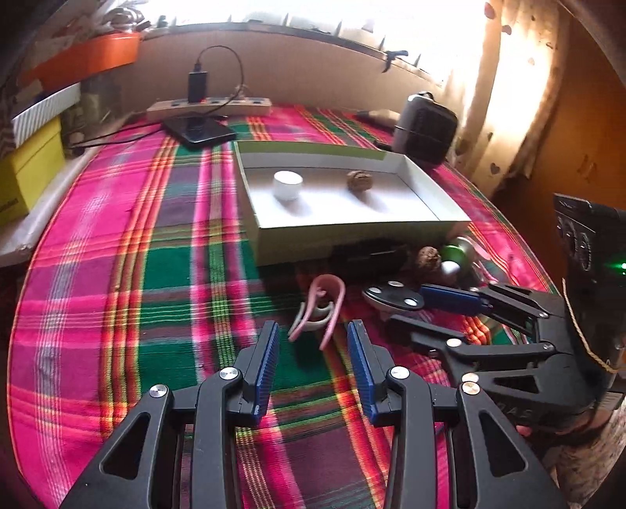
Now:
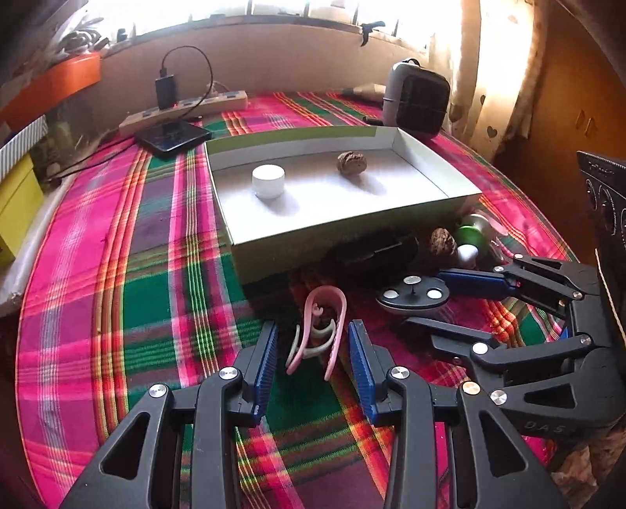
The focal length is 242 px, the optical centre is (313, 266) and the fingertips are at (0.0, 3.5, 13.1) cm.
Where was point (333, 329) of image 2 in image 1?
[331, 309]
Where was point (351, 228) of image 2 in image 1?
[355, 232]
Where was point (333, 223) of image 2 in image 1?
[341, 225]
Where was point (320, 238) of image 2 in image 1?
[328, 236]
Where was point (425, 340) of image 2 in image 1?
[405, 334]
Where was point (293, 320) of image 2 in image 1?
[298, 300]
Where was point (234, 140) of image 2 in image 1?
[261, 144]
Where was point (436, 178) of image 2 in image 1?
[431, 203]
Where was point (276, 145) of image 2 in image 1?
[297, 155]
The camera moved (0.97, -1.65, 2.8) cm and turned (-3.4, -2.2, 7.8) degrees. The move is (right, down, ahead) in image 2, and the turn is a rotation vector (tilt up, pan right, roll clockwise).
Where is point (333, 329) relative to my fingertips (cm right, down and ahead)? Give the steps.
Same point in image 1: (331, 309)
Lens distortion: small
With the camera's turn undone = (331, 309) rotated by (3.4, 2.2, -7.8) degrees = (345, 291)
Disparity in y = 291 − 329 = -38 px
Pixels from centre = 291 − 266 = 25 px
Depth = (focal length × move down − pixels from centre × move ahead) / disparity = (242 × (-1.65) − 25 × 2.8) / (-38) = (-399.3 − 70) / (-38) = -469.3 / (-38) = 12.3 cm
Right of the camera = (x − centre x) × depth / focal length = (333 − 313) × 12.3 / 242 = 1.0 cm
Down from the camera = (y − centre y) × depth / focal length = (329 − 266) × 12.3 / 242 = 3.2 cm
From the fingertips = (right, down, depth) − fingertips = (1.0, 3.2, 12.3) − (0.0, 3.5, 13.1) = (1.0, -0.3, -0.8) cm
Would the fingertips close on that exact spot? yes
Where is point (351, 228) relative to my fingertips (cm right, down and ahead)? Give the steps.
Same point in image 1: (355, 232)
Lens distortion: small
With the camera's turn undone = (355, 232) rotated by (3.4, 2.2, -7.8) degrees = (359, 211)
Disparity in y = 211 − 228 = -17 px
Pixels from centre = 211 − 266 = -55 px
Depth = (focal length × move down − pixels from centre × move ahead) / disparity = (242 × (-1.65) − (-55) × 2.8) / (-17) = (-399.3 − (-154)) / (-17) = -245.3 / (-17) = 14.4 cm
Right of the camera = (x − centre x) × depth / focal length = (351 − 313) × 14.4 / 242 = 2.3 cm
Down from the camera = (y − centre y) × depth / focal length = (228 − 266) × 14.4 / 242 = -2.3 cm
From the fingertips = (right, down, depth) − fingertips = (2.3, -2.3, 14.4) − (0.0, 3.5, 13.1) = (2.3, -5.8, 1.3) cm
Would the fingertips close on that exact spot? no
